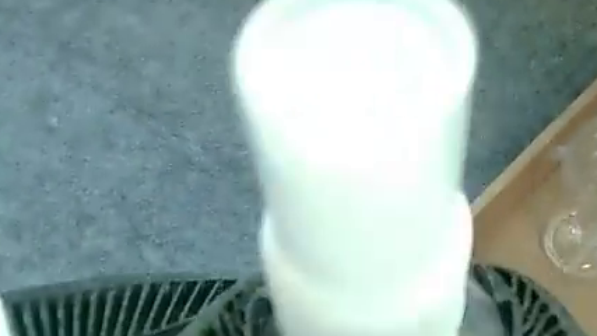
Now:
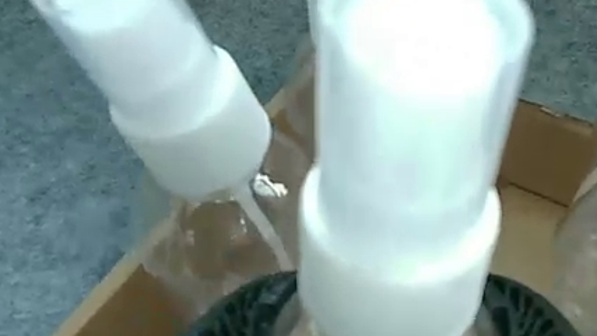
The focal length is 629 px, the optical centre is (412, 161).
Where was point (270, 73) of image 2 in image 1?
[572, 39]
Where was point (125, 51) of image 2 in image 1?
out of view
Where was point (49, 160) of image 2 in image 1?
hidden
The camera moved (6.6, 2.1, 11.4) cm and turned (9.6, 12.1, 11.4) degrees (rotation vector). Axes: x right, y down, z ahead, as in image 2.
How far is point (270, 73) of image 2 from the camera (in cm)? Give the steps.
Match in image 1: (572, 39)
Lens distortion: small
With the camera's turn undone = (572, 39) rotated by (-9.6, -12.1, -11.4) degrees = (419, 133)
Parallax in x = 419 − 270 = 149 px
Pixels from centre = 419 − 412 = 7 px
Depth = (focal length × move right − pixels from centre × move ahead) ÷ parallax = (629 × 6.6 − 7 × 11.4) ÷ 149 = (4151.4 − 79.8) ÷ 149 = 4071.6 ÷ 149 = 27.3 cm
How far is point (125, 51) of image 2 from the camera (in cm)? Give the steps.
Match in image 1: out of view, so can't triangulate
Depth ≈ 8.8 cm
